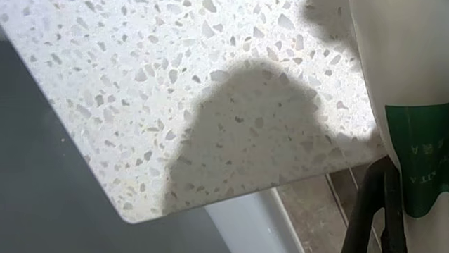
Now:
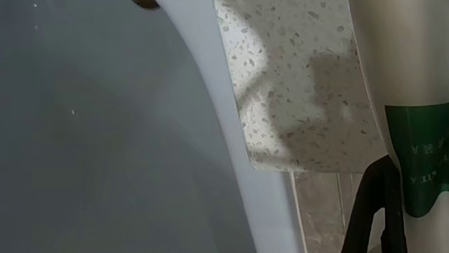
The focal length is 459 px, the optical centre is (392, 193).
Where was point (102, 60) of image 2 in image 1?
hidden
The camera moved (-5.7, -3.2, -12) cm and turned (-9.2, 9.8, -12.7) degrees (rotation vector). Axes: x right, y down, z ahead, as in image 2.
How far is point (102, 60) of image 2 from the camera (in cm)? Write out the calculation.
Same point in image 1: hidden, so can't triangulate
Depth by eye: about 93.5 cm
